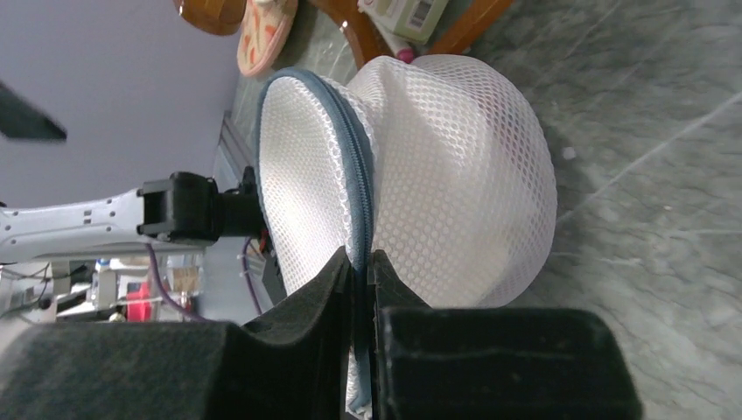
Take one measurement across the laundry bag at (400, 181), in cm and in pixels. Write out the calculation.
True span ≈ 17.9 cm
Edge pixels: (258, 185), (554, 178)
Span in the image = sqrt((554 - 258)^2 + (185 - 178)^2) = 296 px
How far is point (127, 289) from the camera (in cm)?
79.1
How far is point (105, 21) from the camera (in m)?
0.578
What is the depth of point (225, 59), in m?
0.694
